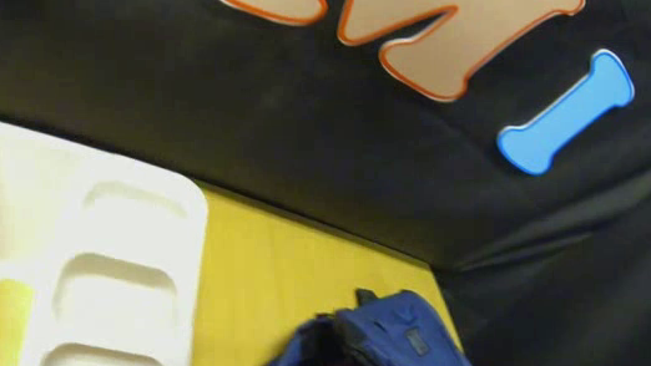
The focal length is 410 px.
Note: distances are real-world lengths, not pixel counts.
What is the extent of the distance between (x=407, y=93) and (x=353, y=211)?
25.7 centimetres

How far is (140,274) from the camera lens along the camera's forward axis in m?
0.245

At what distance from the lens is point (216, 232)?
0.550m

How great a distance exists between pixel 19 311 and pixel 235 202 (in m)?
0.376

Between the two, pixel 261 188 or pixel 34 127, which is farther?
pixel 261 188

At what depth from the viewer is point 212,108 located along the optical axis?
0.452 m

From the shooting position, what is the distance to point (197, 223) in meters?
0.294

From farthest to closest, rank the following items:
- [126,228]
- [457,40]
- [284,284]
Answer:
[284,284]
[457,40]
[126,228]

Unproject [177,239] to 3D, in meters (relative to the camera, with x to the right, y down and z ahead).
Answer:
(-0.109, 0.045, 0.279)

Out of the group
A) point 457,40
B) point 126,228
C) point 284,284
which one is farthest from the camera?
point 284,284

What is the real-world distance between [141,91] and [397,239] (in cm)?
52.8

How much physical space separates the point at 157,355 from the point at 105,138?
0.366 m

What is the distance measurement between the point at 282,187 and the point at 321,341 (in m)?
0.270

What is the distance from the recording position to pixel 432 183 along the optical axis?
23.58 inches

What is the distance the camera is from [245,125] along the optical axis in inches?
19.03

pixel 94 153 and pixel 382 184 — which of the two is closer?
pixel 94 153

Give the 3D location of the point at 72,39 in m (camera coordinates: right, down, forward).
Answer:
(-0.248, -0.190, 0.332)

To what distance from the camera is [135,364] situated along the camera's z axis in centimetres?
20.4

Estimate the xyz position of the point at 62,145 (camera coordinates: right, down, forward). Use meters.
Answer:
(-0.196, -0.045, 0.259)

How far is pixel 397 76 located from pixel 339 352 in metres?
0.374

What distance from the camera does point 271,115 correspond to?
475mm

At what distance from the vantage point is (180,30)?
357 millimetres

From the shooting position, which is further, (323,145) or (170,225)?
(323,145)
